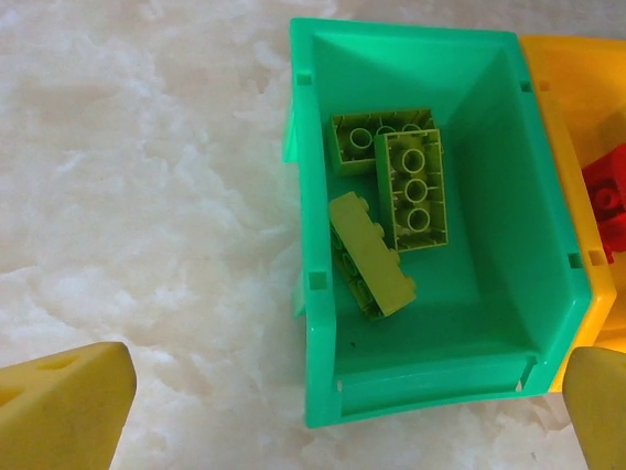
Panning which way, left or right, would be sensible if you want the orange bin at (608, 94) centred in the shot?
Right.
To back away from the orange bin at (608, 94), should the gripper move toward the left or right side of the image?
Left.
